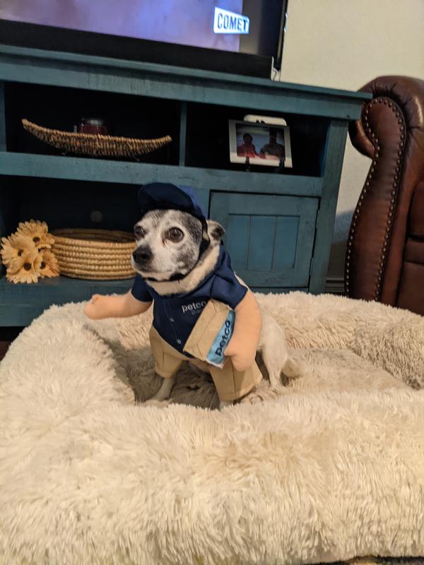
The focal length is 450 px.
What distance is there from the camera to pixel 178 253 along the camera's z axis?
0.75 metres

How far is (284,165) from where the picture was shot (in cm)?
144

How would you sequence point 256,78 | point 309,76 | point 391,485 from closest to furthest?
1. point 391,485
2. point 256,78
3. point 309,76

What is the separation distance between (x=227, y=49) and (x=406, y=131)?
61 cm

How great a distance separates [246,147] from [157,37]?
420 mm

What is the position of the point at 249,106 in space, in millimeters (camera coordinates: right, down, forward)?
(108, -503, 1280)

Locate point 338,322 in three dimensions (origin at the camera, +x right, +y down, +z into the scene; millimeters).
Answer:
(354, 112, 1260)

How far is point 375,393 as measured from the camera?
2.40 ft

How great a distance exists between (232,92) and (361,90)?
1.53ft

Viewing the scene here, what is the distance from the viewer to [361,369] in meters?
1.14

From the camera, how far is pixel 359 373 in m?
1.11

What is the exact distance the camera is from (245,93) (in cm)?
126

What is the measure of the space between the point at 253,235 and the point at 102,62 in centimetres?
62

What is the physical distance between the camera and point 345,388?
1.02 metres

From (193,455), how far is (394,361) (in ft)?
2.45

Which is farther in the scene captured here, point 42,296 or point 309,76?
point 309,76

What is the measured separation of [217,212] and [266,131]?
35 cm

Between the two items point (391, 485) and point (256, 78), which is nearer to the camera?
point (391, 485)

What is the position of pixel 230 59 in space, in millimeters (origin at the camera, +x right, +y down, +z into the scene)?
(57, -679, 1368)

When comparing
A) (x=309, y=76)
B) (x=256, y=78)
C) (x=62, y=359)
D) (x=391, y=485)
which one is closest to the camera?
(x=391, y=485)

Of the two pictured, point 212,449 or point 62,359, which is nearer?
point 212,449

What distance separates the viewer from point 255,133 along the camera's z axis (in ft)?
4.73

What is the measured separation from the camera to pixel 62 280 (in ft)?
4.35
